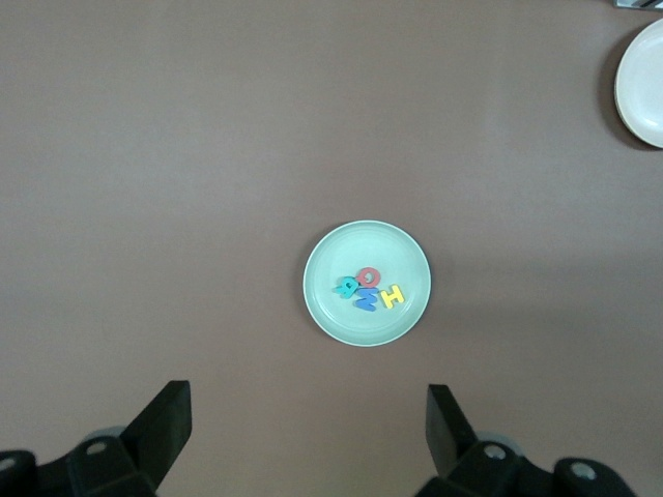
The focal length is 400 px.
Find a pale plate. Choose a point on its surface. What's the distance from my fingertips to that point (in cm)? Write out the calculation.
Where the fingertips would meet: at (309, 404), depth ≈ 16.4 cm
Pale plate: at (642, 83), depth ≈ 62.3 cm
Forward = object depth - fingertip depth = 62.3 - 16.4 = 45.9 cm
Right of the fingertips ≈ 49.2 cm
Down from the fingertips ≈ -32.8 cm
Distance = sqrt(forward^2 + right^2 + down^2) = sqrt(45.9^2 + 49.2^2 + (-32.8)^2) = 74.9 cm
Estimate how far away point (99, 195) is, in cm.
61.8
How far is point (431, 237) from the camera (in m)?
0.646
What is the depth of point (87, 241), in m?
0.625
